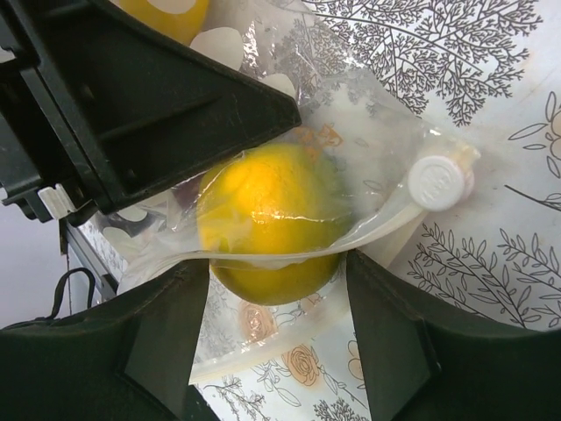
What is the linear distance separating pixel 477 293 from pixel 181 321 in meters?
0.106

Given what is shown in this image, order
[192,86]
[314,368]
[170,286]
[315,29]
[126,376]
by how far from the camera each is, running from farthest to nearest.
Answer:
[314,368] > [315,29] > [192,86] > [170,286] > [126,376]

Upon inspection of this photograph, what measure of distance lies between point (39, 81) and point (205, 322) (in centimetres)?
22.1

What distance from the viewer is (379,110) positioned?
147 millimetres

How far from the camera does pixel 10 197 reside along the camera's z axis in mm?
96

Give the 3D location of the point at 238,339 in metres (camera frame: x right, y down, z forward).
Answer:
(-0.030, 0.090, 0.248)

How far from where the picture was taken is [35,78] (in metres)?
0.097

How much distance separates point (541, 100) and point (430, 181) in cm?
4.0

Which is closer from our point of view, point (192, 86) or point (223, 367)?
point (192, 86)

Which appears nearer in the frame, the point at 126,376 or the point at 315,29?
the point at 126,376

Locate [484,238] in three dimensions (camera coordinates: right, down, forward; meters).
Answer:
(0.073, 0.009, 0.123)

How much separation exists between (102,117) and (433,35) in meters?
0.122

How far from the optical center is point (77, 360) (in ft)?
0.177

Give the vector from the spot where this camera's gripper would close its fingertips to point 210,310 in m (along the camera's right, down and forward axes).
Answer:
(-0.054, 0.057, 0.122)

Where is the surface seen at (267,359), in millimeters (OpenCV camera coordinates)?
(-9, 95, 225)

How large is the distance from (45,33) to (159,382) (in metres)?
0.106

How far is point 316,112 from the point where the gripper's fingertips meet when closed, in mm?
76

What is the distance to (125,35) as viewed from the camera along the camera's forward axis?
0.378 feet

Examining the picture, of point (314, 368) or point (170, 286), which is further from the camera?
point (314, 368)

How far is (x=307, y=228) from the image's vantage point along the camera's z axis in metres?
0.132

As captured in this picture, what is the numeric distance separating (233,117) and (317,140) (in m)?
0.051

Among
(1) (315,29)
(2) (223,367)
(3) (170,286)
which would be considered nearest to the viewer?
(3) (170,286)

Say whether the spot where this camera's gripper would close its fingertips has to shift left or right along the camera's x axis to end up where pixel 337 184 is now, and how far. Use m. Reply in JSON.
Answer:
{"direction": "right", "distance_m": 0.026}

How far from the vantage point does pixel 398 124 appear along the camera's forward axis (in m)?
0.141

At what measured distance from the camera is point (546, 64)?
0.343 feet

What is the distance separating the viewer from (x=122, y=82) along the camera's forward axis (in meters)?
0.117

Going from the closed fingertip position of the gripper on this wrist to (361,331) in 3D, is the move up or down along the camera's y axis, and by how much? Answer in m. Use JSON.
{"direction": "down", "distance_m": 0.023}
